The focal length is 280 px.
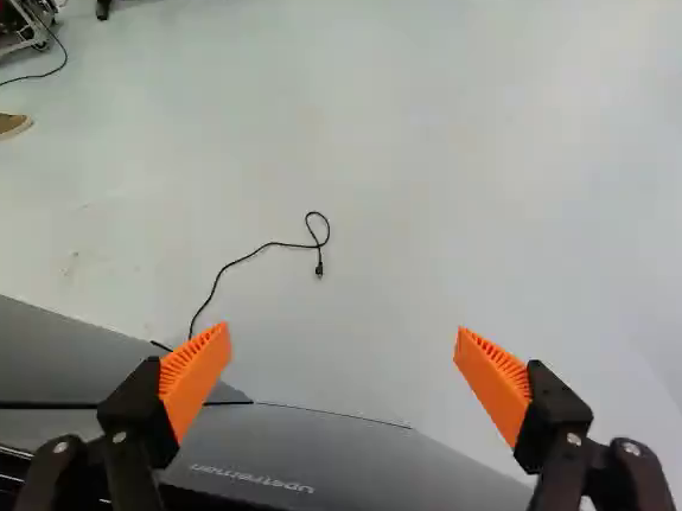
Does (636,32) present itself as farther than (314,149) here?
Yes

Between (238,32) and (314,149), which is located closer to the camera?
(314,149)

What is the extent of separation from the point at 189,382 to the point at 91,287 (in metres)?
1.268

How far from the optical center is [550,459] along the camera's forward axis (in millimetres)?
92

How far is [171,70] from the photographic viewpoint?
168.7 centimetres

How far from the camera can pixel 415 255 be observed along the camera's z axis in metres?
1.066

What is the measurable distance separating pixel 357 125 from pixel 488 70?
0.824 meters

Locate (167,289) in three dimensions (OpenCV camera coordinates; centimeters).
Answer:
(-63.0, 12.9, 104.5)

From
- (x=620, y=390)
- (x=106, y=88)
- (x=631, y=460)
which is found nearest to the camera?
(x=631, y=460)

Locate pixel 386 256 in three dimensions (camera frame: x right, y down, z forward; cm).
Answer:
(17.2, 0.8, 106.9)

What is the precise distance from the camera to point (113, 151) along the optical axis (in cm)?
139.8

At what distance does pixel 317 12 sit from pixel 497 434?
8.128ft

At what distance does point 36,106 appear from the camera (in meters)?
1.606

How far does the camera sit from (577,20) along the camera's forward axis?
5.863 ft

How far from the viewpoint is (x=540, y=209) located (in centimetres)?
113.8

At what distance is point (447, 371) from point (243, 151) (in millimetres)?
1255

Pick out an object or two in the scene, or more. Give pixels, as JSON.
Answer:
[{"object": "black cable", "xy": [272, 244]}, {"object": "dark grey fridge door", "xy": [298, 454]}]

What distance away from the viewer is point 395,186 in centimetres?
122.2
